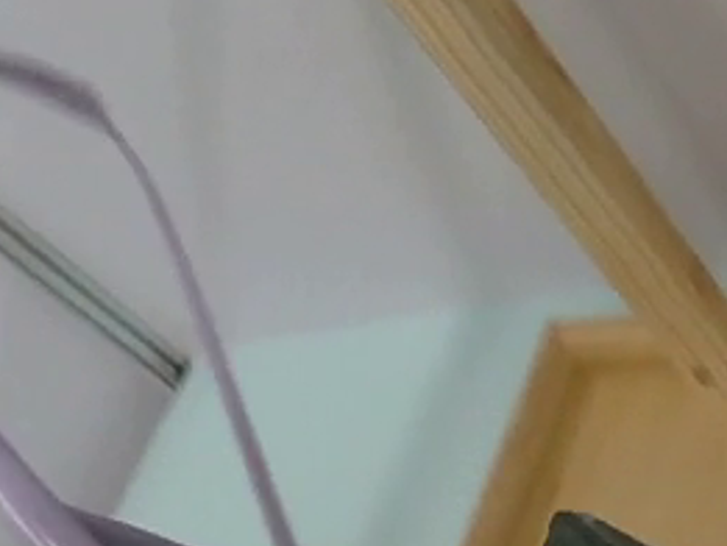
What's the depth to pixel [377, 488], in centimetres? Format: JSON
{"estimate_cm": 82.2}

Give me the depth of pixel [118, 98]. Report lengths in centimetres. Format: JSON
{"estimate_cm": 83.1}

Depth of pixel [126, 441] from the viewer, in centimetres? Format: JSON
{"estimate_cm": 112.5}

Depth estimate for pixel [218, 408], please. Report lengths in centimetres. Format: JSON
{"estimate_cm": 104.4}

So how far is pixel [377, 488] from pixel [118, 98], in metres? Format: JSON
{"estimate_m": 0.355}

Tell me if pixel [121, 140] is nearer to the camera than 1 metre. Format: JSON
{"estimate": true}

